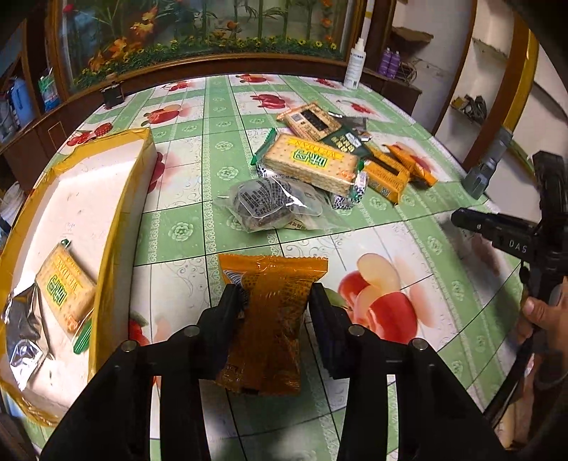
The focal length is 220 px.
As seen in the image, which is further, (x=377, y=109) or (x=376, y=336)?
(x=377, y=109)

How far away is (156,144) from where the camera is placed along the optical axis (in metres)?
0.258

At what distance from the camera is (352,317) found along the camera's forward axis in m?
0.145

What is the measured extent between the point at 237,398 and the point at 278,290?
0.252 feet

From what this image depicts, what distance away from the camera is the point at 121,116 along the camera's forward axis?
33.1cm

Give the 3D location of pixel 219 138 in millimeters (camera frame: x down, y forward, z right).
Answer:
(-127, 270, -72)

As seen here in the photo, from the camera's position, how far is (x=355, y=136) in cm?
22.8

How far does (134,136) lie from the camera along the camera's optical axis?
204mm

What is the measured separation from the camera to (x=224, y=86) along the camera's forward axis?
16.81 inches

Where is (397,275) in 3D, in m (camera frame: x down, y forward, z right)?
(0.037, 0.168, 0.109)

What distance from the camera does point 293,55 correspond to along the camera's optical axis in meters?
0.958

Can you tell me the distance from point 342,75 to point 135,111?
130.6 cm

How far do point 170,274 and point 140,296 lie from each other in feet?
0.100

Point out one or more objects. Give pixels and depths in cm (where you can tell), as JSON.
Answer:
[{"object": "orange snack packet", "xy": [272, 319], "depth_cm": 10.8}, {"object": "desk", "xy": [185, 198], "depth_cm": 20.1}, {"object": "cracker pack", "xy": [312, 164], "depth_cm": 19.1}, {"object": "clear-wrapped dark cake", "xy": [270, 205]}, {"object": "yellow-edged box", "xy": [107, 226]}]

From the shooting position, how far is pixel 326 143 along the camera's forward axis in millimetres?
229

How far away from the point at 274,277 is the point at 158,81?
50.45 inches

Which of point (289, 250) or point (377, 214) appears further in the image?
point (377, 214)

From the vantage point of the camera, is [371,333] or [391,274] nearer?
[371,333]
